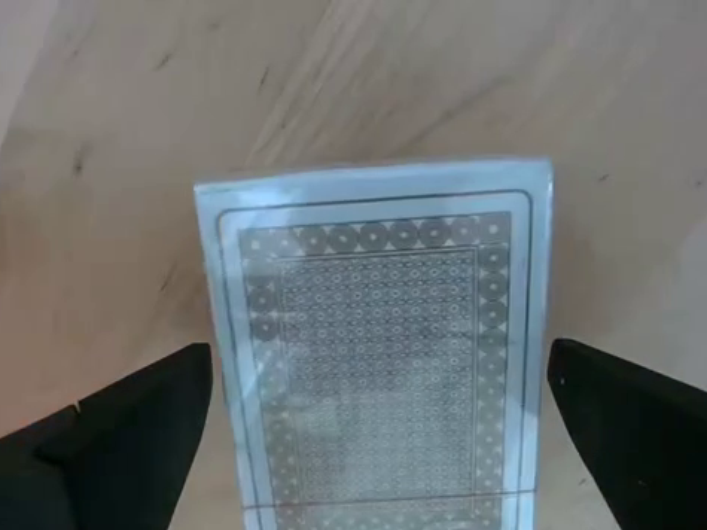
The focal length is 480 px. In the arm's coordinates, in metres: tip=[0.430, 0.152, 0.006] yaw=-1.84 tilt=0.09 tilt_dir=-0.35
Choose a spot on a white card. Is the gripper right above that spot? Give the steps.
White card: at (372, 343)
Spot straight below the gripper: (377, 356)
Error right in the image ≈ -0.001 m
Error up in the image ≈ 0.009 m
Image right, in the arm's axes = (cos(yaw), sin(yaw)) = (cos(-1.84), sin(-1.84)) = (-0.266, -0.964)
Image up, in the arm's axes = (-sin(yaw), cos(yaw)) = (0.964, -0.266)
Move = error right × image right + error up × image up = -0.001 × (-0.266, -0.964) + 0.009 × (0.964, -0.266) = (0.009, -0.001) m
Goal = tip + move = (0.430, 0.152) + (0.009, -0.001) = (0.439, 0.151) m
Distance to move = √(0.009² + (-0.001)²) = 0.009 m
Lined up (within 0.02 m)? 0.009 < 0.02, so yes
